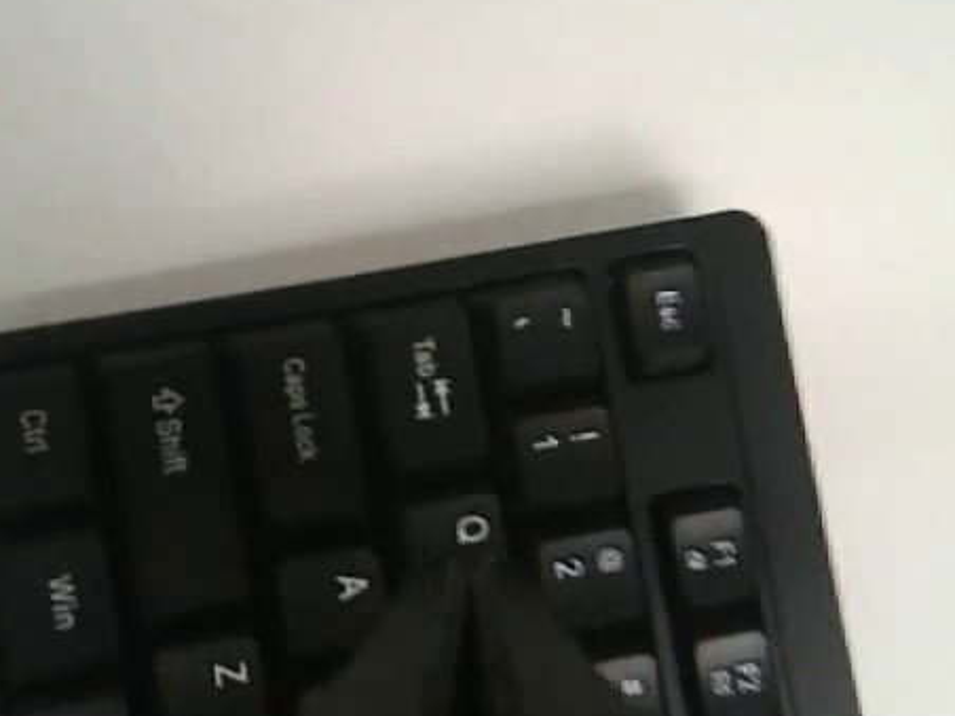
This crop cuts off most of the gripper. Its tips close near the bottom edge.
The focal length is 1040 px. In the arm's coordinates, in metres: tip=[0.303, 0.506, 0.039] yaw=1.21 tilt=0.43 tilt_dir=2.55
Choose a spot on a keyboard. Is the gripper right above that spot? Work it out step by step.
Keyboard: pixel (148, 518)
Where the gripper would land: (424, 625)
Gap right in the picture: about -0.042 m
Gap up in the picture: about 0.017 m
Picture right, in the arm's axes = (cos(yaw), sin(yaw)) = (cos(1.21), sin(1.21)) = (0.353, 0.936)
Picture up, in the arm's axes = (-sin(yaw), cos(yaw)) = (-0.936, 0.353)
Move = gap right * picture right + gap up * picture up = -0.042 * (0.353, 0.936) + 0.017 * (-0.936, 0.353) = (-0.031, -0.033) m
New position = tip + move = (0.303, 0.506) + (-0.031, -0.033) = (0.272, 0.473) m
Length of the move = sqrt((-0.031)^2 + (-0.033)^2) = 0.045 m
Lined up (within 0.02 m)? 0.045 >= 0.02, so no
